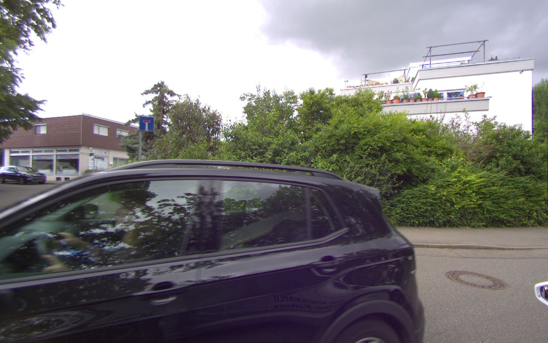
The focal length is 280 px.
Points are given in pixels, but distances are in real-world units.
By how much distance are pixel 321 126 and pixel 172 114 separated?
22.1ft

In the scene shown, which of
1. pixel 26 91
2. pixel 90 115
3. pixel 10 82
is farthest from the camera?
pixel 90 115

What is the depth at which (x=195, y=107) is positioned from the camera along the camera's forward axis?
12.2 meters

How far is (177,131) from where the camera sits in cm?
1161

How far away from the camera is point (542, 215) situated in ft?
31.2

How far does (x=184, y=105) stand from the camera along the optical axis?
38.8 feet

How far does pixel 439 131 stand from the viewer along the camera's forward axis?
33.7ft

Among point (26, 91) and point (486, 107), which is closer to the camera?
point (486, 107)

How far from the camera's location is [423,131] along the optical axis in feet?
33.0

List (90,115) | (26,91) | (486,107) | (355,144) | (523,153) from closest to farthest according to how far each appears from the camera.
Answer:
1. (355,144)
2. (523,153)
3. (486,107)
4. (26,91)
5. (90,115)

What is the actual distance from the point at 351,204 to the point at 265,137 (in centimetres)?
691

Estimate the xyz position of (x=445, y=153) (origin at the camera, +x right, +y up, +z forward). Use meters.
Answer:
(5.76, 0.66, 9.56)

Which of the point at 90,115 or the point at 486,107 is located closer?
the point at 486,107

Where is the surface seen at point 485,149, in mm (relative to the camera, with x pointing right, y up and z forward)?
(7052, 796, 9480)

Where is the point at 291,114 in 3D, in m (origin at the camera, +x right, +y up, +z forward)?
(0.51, 1.88, 9.36)

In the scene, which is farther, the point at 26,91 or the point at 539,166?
the point at 26,91

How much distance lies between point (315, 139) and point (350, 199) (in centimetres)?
664

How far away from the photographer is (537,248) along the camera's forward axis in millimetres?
6386

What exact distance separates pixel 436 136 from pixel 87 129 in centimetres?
3381

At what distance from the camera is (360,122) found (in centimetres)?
855

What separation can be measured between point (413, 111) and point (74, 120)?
33069 mm

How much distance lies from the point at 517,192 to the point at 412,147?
349cm

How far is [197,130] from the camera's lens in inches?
461
